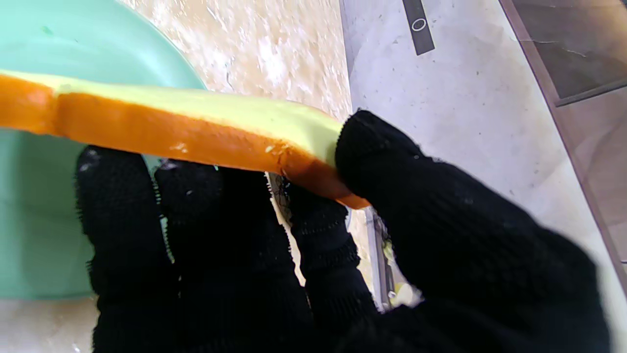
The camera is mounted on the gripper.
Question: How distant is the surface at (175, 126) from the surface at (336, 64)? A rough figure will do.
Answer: about 54 cm

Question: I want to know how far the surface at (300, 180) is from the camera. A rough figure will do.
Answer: about 9 cm

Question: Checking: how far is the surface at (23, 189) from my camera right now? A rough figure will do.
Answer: about 13 cm

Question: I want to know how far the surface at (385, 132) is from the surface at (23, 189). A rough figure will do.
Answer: about 16 cm

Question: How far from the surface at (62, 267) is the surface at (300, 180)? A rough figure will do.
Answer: about 13 cm

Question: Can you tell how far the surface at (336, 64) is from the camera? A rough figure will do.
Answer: about 56 cm

